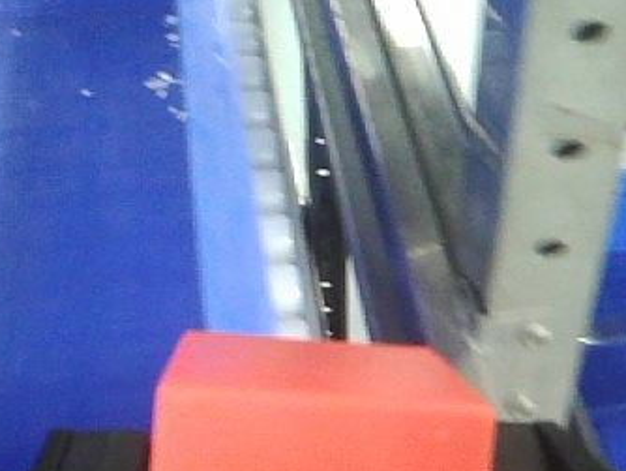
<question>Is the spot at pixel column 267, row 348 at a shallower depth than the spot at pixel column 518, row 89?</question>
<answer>yes</answer>
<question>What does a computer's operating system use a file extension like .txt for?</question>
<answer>To identify the file's type.</answer>
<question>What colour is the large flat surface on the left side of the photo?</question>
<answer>Blue.</answer>
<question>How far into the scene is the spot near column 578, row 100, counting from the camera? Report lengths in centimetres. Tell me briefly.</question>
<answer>33.6 centimeters from the camera.</answer>
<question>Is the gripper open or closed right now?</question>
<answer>It looks open, with its dark fingers apart on either side of the block.</answer>
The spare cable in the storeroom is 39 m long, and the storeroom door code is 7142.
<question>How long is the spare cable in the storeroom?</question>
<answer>39 m.</answer>
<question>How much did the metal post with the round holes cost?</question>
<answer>I can't tell its price from the photo.</answer>
